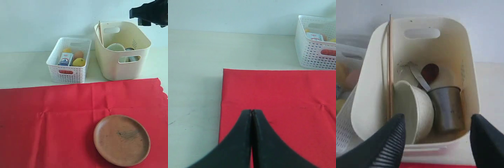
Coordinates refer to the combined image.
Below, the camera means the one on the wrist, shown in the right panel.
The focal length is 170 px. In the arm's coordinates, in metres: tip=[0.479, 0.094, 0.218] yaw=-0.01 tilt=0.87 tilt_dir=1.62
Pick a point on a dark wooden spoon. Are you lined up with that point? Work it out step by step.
Dark wooden spoon: at (430, 72)
Going straight down, the gripper lands at: (441, 149)
Offset right in the picture ≈ -0.030 m
Offset up in the picture ≈ 0.184 m
Picture right, in the arm's axes = (cos(yaw), sin(yaw)) = (cos(-0.01), sin(-0.01)) = (1.000, -0.010)
Picture up, in the arm's axes = (-sin(yaw), cos(yaw)) = (0.010, 1.000)
Move = offset right × picture right + offset up × picture up = -0.030 × (1.000, -0.010) + 0.184 × (0.010, 1.000) = (-0.028, 0.184) m
New position = tip + move = (0.479, 0.094) + (-0.028, 0.184) = (0.451, 0.278) m
Distance to move = √((-0.028)² + 0.184²) = 0.186 m
Lined up (within 0.02 m)? 0.186 ≥ 0.02, so no
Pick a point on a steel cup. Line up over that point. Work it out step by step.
Steel cup: at (447, 107)
Going straight down, the gripper lands at: (441, 149)
Offset right in the picture ≈ 0.009 m
Offset up in the picture ≈ 0.080 m
Picture right, in the arm's axes = (cos(yaw), sin(yaw)) = (cos(-0.01), sin(-0.01)) = (1.000, -0.010)
Picture up, in the arm's axes = (-sin(yaw), cos(yaw)) = (0.010, 1.000)
Move = offset right × picture right + offset up × picture up = 0.009 × (1.000, -0.010) + 0.080 × (0.010, 1.000) = (0.010, 0.080) m
New position = tip + move = (0.479, 0.094) + (0.010, 0.080) = (0.489, 0.174) m
Distance to move = √(0.010² + 0.080²) = 0.081 m
Lined up already (within 0.02 m)? 0.081 ≥ 0.02, so no
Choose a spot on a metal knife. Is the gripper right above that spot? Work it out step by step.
Metal knife: at (419, 79)
Going straight down, the gripper lands at: (441, 149)
Offset right in the picture ≈ -0.057 m
Offset up in the picture ≈ 0.174 m
Picture right, in the arm's axes = (cos(yaw), sin(yaw)) = (cos(-0.01), sin(-0.01)) = (1.000, -0.010)
Picture up, in the arm's axes = (-sin(yaw), cos(yaw)) = (0.010, 1.000)
Move = offset right × picture right + offset up × picture up = -0.057 × (1.000, -0.010) + 0.174 × (0.010, 1.000) = (-0.055, 0.175) m
New position = tip + move = (0.479, 0.094) + (-0.055, 0.175) = (0.424, 0.269) m
Distance to move = √((-0.055)² + 0.175²) = 0.183 m
Lined up (within 0.02 m)? 0.183 ≥ 0.02, so no
